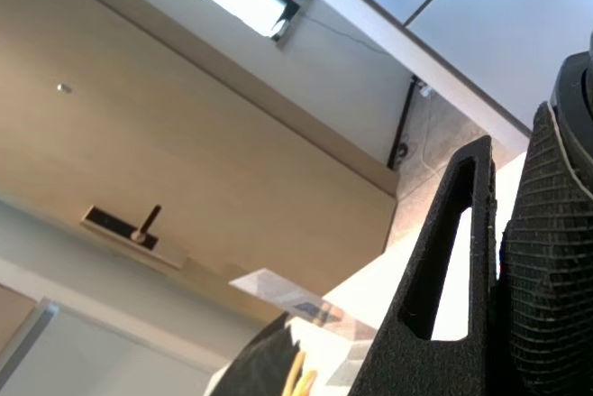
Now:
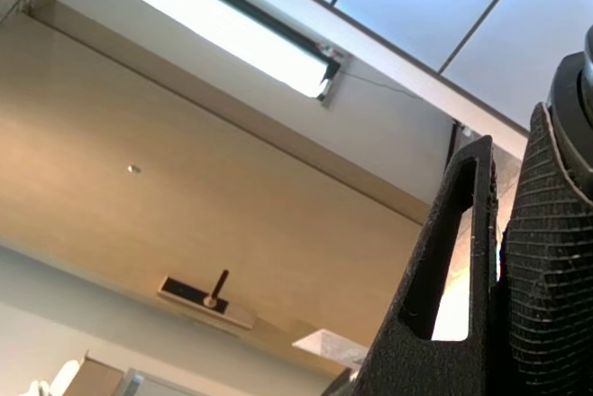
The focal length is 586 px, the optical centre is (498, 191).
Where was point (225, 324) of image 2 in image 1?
[153, 261]
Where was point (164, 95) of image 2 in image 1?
[104, 13]
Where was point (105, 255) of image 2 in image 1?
[25, 177]
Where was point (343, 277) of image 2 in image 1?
[283, 225]
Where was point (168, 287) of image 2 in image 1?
[93, 217]
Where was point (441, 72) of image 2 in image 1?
[406, 25]
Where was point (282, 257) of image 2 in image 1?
[220, 198]
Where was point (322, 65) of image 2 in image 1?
[280, 4]
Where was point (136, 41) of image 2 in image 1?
out of view
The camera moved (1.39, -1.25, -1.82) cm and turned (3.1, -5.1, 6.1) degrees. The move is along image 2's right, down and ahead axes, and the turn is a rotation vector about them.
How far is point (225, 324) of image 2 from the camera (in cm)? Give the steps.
Match in image 1: (153, 261)
Lens distortion: small
Corrected for the turn = (153, 261) rotated by (-3.1, 5.1, -6.1) degrees = (228, 322)
Disparity in x = 228 − 225 = 3 px, too small to triangulate
Depth ≈ 228.7 cm
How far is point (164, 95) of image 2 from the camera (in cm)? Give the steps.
Match in image 1: (104, 13)
Lens distortion: too large to triangulate
Depth ≈ 275.0 cm
